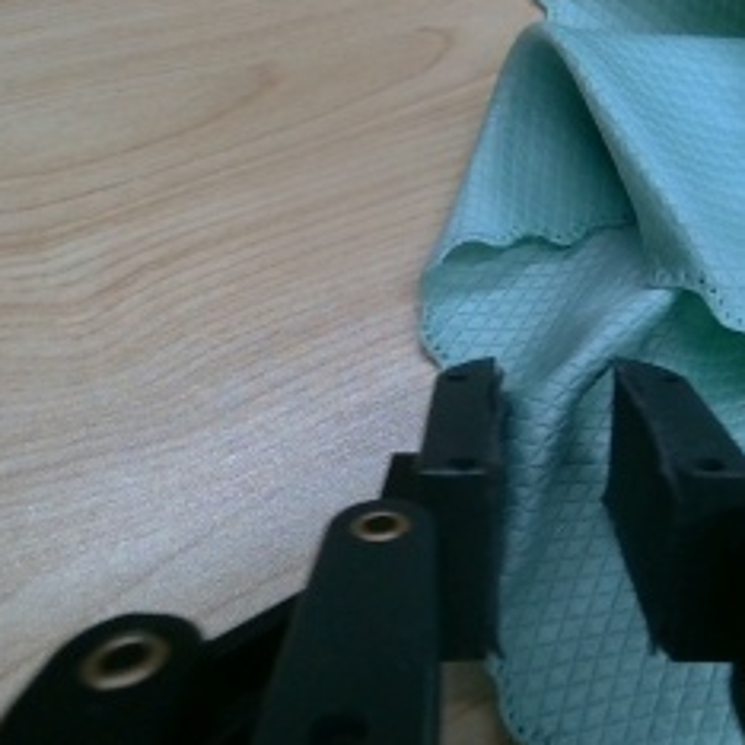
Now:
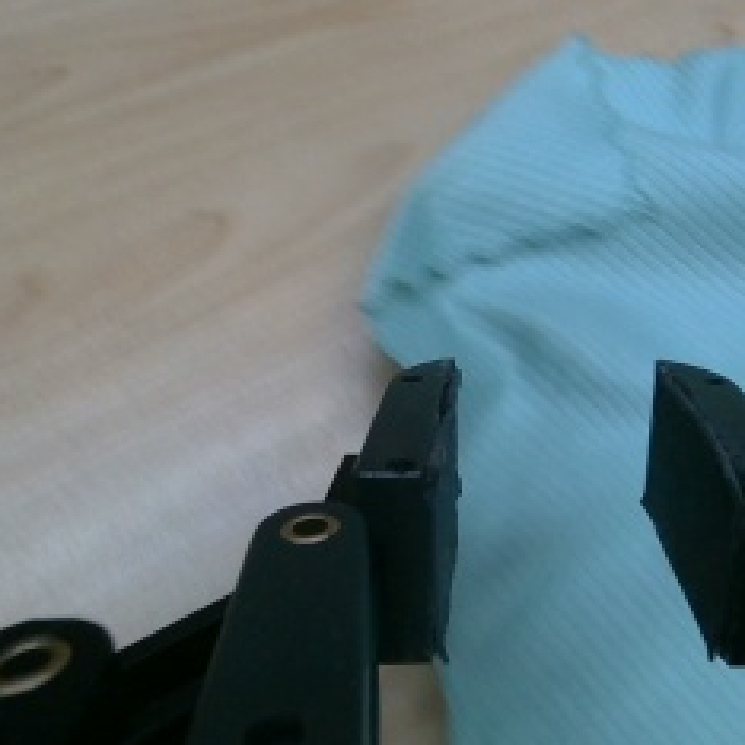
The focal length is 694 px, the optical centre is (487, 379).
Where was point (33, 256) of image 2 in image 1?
[266, 50]
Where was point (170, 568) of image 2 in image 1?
[392, 338]
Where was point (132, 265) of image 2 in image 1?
[359, 68]
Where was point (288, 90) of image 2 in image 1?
out of view
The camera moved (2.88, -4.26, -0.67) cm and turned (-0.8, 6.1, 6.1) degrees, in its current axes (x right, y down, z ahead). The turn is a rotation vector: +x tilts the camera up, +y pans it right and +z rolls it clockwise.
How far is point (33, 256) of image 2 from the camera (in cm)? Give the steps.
In image 1: (266, 50)
Lens distortion: small
With the camera's turn undone = (266, 50) rotated by (0.8, -6.1, -6.1) degrees = (143, 54)
Parallax in y = 54 - 256 = -202 px
Pixels from centre = 54 - 379 = -325 px
Depth = (focal length × move down - pixels from centre × move ahead) / parallax = (694 × (-4.26) - (-325) × (-0.67)) / (-202) = (-2956.44 - 217.75) / (-202) = -3174.19 / (-202) = 15.7 cm
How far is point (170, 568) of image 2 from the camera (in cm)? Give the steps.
In image 1: (392, 338)
Lens distortion: small
With the camera's turn undone = (392, 338) rotated by (0.8, -6.1, -6.1) degrees = (311, 342)
Parallax in y = 342 - 568 = -226 px
Pixels from centre = 342 - 379 = -37 px
Depth = (focal length × move down - pixels from centre × move ahead) / parallax = (694 × (-4.26) - (-37) × (-0.67)) / (-226) = (-2956.44 - 24.79) / (-226) = -2981.23 / (-226) = 13.2 cm
